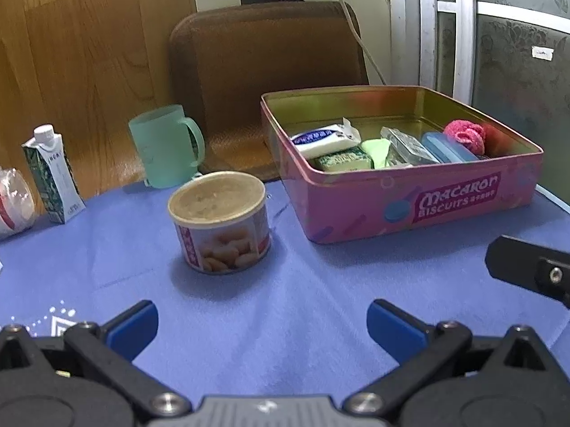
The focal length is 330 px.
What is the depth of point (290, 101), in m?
0.50
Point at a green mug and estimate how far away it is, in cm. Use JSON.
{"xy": [160, 135], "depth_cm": 39.1}
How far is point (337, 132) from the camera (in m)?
0.40
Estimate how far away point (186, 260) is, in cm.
27.8
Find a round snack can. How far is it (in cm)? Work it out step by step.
Location: (217, 211)
Opposite edges: (179, 237), (265, 208)
Apparent size = √((265 - 179)² + (237 - 208)²) = 91 px
Physical size ≈ 7.2 cm
Depth = focal length · physical size / apparent size = 330 · 7.2 / 91 = 26.1 cm
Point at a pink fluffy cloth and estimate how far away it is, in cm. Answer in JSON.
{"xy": [472, 135], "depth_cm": 37.2}
